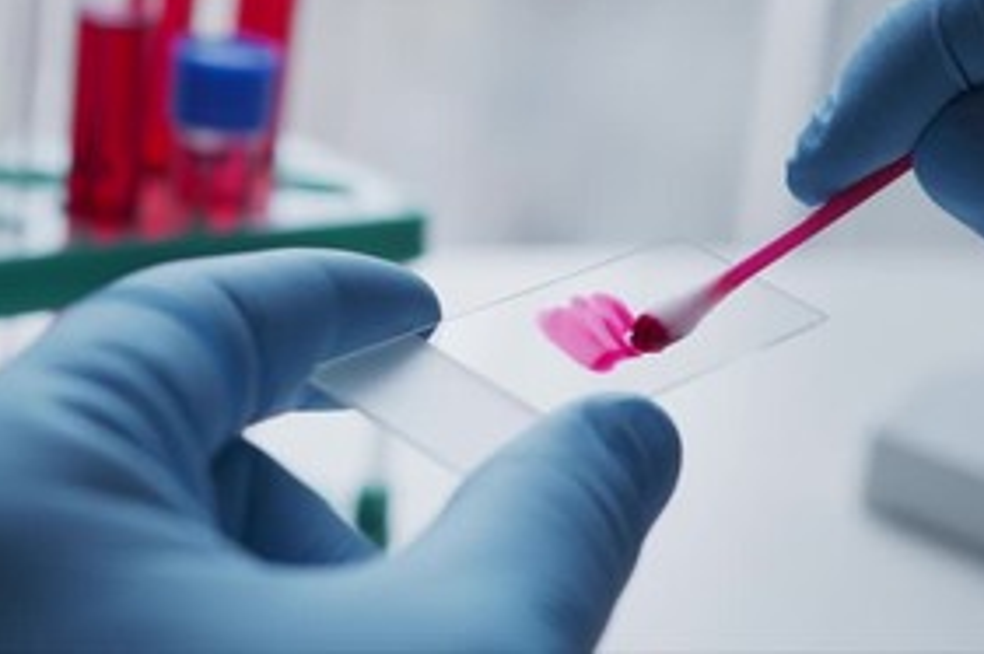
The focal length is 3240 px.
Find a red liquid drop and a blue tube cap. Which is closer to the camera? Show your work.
Red liquid drop: at (593, 330), depth ≈ 43.4 cm
Blue tube cap: at (225, 85), depth ≈ 54.1 cm
Comparison: 43.4 < 54.1
Answer: red liquid drop
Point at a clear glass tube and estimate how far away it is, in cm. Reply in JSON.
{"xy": [110, 78], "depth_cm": 54.4}
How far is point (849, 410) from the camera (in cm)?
65.0
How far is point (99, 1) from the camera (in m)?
0.54
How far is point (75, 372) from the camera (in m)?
0.37
